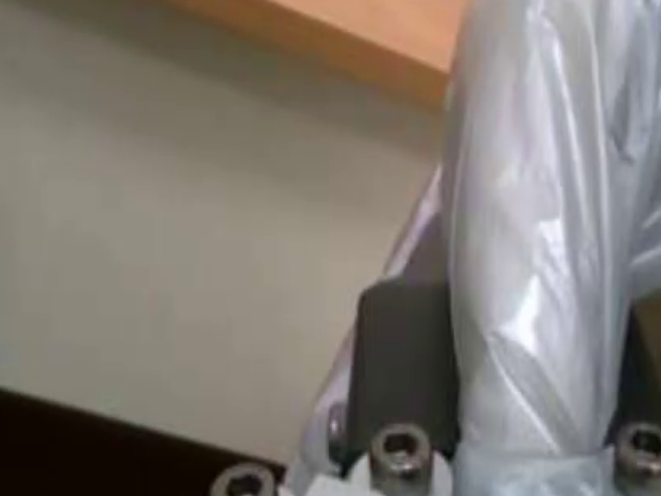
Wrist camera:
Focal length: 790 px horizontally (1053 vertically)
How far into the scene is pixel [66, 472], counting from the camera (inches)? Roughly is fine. The z-distance from the camera to pixel [66, 472] is 25 in.
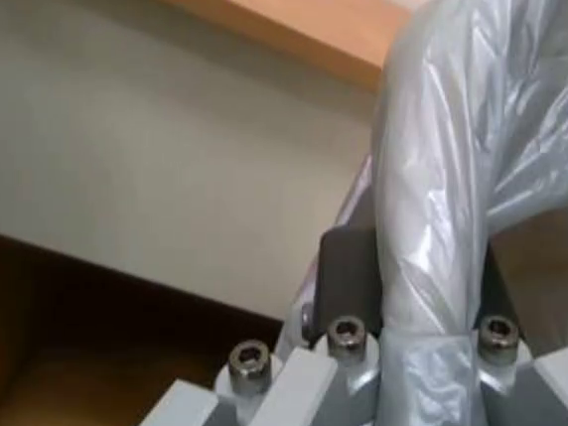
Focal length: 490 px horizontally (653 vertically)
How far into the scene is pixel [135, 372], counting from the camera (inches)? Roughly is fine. The z-distance from the camera to pixel [135, 372] is 23 in.
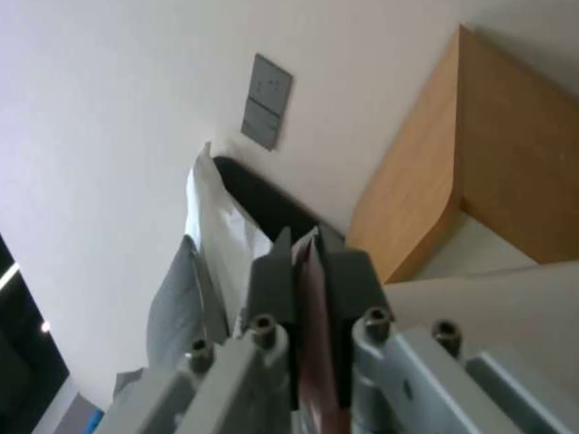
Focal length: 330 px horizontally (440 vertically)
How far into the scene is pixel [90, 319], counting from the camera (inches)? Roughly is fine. The z-distance from the camera to pixel [90, 319] is 73 in.
